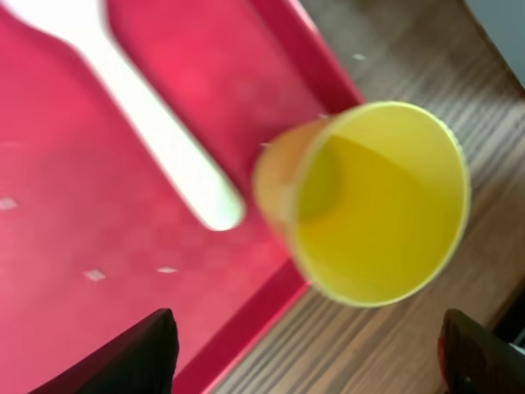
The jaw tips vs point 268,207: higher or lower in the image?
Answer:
Lower.
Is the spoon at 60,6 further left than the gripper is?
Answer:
Yes.
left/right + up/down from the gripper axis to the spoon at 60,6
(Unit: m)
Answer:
0.099 left, 0.073 up
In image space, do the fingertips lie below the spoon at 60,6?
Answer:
Yes.
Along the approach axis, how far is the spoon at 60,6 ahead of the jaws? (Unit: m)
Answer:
0.096
